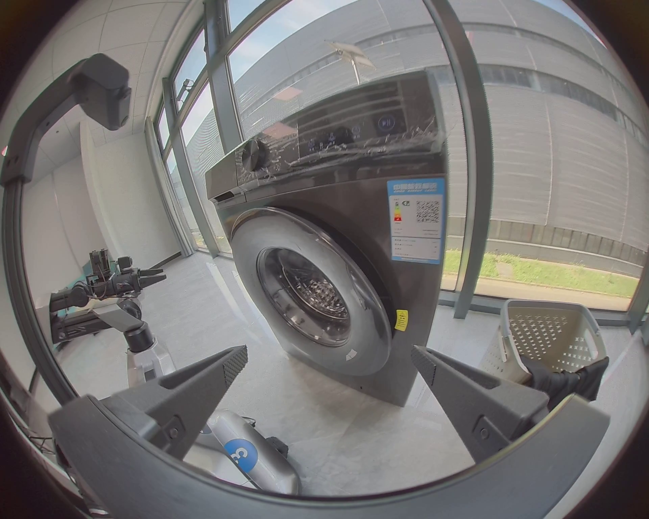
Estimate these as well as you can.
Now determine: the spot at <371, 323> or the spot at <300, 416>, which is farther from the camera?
The spot at <300, 416>.

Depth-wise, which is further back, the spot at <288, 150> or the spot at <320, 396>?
The spot at <320, 396>.

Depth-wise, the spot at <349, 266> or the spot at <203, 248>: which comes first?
The spot at <349, 266>.

